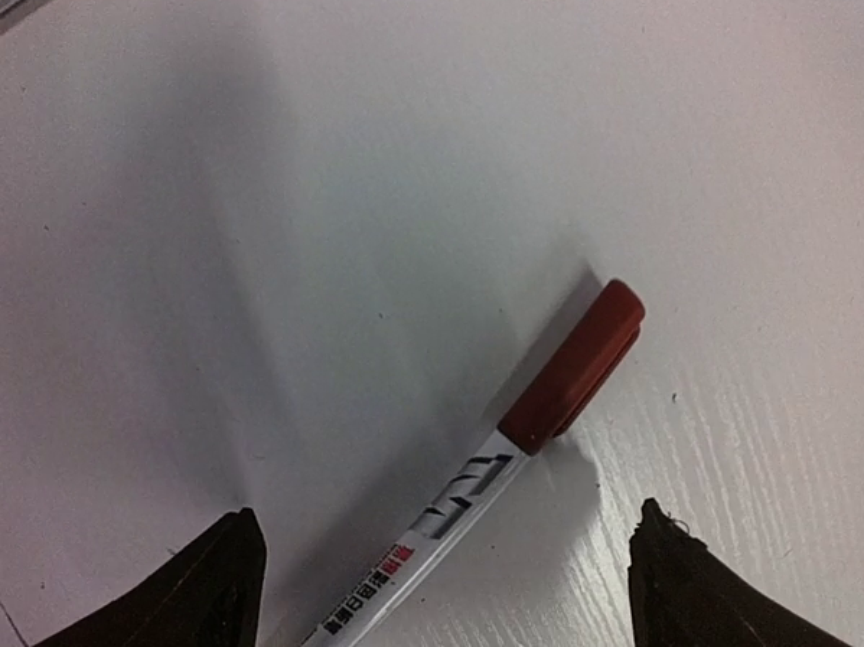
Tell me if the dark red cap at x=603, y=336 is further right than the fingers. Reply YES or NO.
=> YES
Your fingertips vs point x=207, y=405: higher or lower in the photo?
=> lower
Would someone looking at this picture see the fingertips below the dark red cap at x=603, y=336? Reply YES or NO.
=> YES
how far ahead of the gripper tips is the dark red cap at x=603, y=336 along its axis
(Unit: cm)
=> 2.7
